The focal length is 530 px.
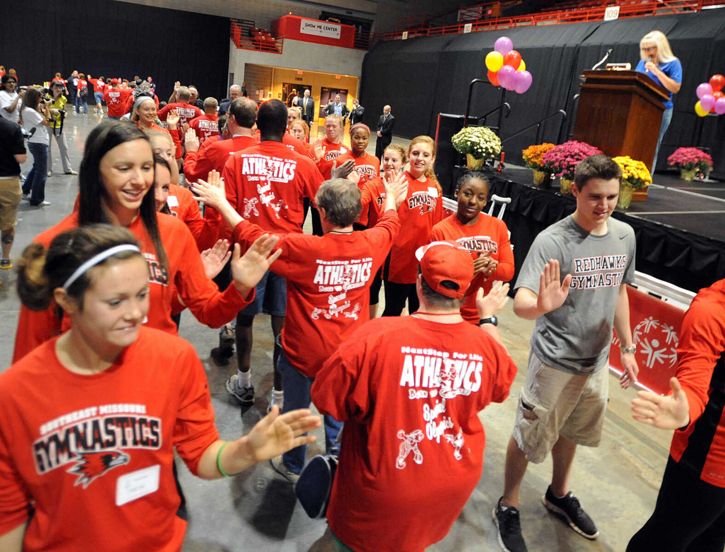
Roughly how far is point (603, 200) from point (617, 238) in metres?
0.28

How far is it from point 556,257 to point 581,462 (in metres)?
1.72

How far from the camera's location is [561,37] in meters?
15.2

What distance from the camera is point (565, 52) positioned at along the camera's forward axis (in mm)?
14812

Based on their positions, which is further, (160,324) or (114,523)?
(160,324)

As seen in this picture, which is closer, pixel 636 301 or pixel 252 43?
pixel 636 301

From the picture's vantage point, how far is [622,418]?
4121 millimetres

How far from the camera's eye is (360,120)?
1839cm

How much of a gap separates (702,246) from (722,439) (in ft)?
10.3

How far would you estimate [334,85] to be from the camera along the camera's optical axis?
29422 mm

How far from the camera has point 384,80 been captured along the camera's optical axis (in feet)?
83.6

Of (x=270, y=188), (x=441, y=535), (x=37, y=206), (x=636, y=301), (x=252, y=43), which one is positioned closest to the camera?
(x=441, y=535)

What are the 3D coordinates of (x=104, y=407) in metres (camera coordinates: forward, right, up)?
(1.26, -0.62, -0.31)

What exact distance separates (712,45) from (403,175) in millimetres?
11089

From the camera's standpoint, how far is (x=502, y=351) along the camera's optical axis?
178 centimetres

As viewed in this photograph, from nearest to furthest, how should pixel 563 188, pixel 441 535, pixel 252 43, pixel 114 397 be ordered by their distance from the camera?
1. pixel 114 397
2. pixel 441 535
3. pixel 563 188
4. pixel 252 43

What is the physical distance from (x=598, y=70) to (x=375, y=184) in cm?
354

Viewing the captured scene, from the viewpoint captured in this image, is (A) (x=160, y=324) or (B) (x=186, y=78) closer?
(A) (x=160, y=324)

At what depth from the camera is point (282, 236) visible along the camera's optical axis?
2.64 meters

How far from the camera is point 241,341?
12.2ft

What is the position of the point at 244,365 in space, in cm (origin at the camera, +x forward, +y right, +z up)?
(372, -83, -63)

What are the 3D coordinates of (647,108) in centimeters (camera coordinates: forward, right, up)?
(597, 322, 189)

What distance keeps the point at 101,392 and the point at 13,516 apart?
340 mm
